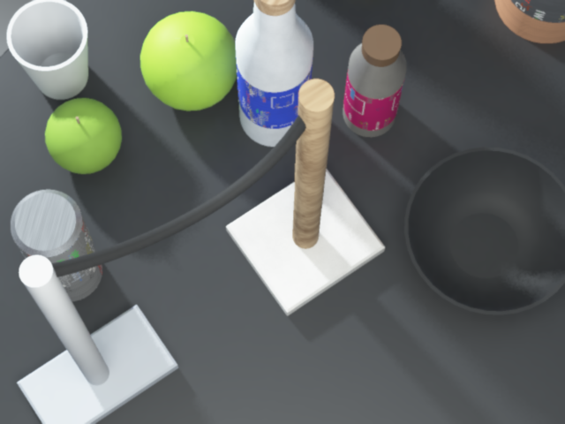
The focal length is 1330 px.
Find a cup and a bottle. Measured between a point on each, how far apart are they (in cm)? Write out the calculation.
Cup: at (51, 45), depth ≈ 115.5 cm
Bottle: at (272, 69), depth ≈ 100.5 cm
Gap in the image plane ≈ 19.6 cm
Depth gap = 115.5 - 100.5 = 15.0 cm
Distance = √(gap in the image plane² + depth gap²) = √(19.6² + 15.0²) = 24.7 cm
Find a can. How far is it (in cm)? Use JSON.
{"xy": [56, 237], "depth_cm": 97.7}
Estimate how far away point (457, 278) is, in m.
1.103
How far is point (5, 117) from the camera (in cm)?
115.2
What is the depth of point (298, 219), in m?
1.035
